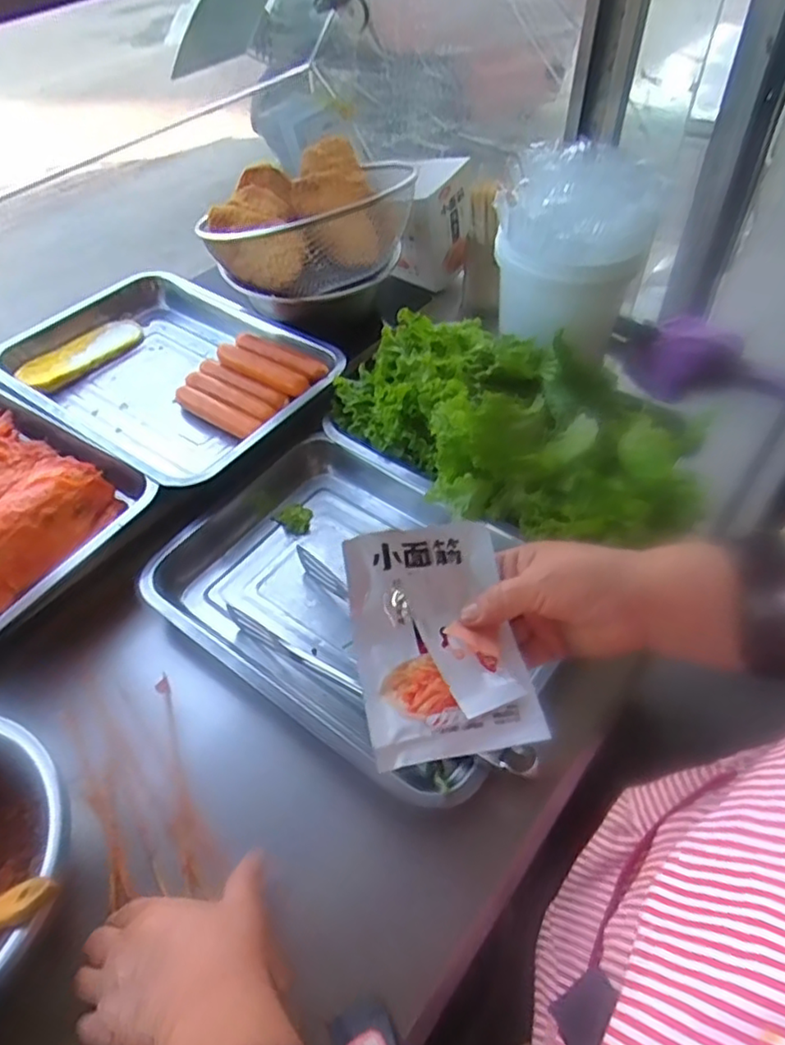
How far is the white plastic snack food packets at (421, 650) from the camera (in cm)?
38.9
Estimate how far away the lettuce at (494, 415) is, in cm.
64.7
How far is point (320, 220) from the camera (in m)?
0.712
